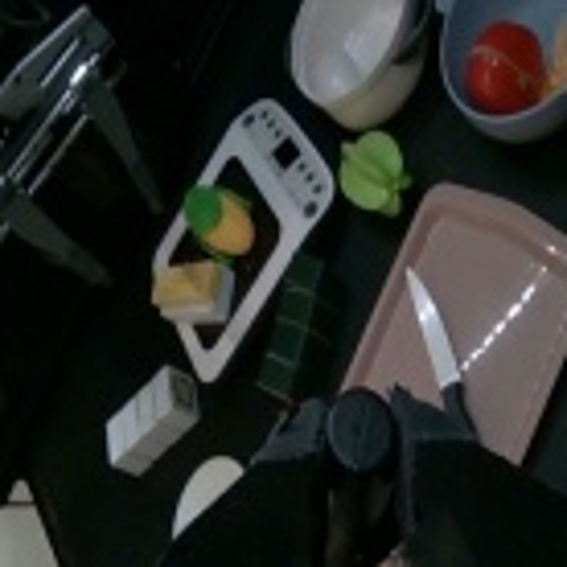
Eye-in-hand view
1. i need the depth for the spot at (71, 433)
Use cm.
Around 72.7 cm.
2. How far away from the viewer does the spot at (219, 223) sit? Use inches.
It's about 21.6 in away.
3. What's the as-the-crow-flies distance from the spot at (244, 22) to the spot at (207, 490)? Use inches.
My estimate is 15.1 in.
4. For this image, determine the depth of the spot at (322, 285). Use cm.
Maybe 50.5 cm.
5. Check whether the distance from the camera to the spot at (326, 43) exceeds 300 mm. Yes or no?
yes
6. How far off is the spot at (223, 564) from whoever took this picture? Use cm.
The spot at (223, 564) sits about 8.1 cm away.
